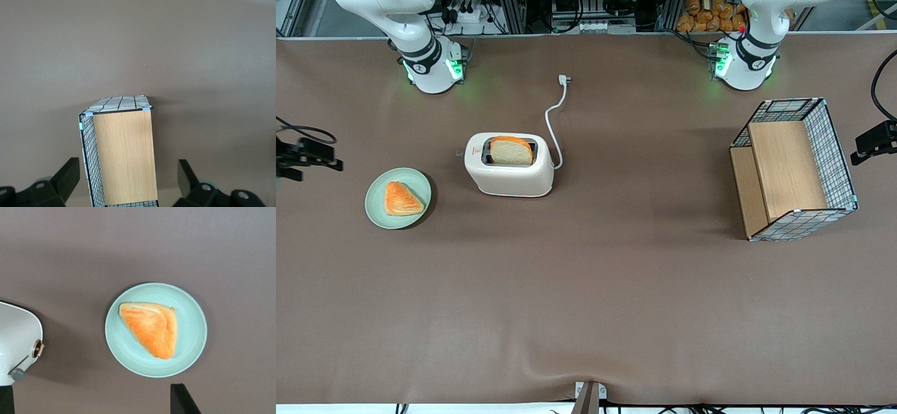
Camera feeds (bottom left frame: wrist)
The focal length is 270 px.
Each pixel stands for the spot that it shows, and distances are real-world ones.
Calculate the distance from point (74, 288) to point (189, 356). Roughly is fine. approximately 27 centimetres
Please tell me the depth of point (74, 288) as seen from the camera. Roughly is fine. approximately 54 centimetres
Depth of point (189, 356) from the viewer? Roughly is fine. approximately 56 centimetres
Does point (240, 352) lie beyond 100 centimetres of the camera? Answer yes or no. no
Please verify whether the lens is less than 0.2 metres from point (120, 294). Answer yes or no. no
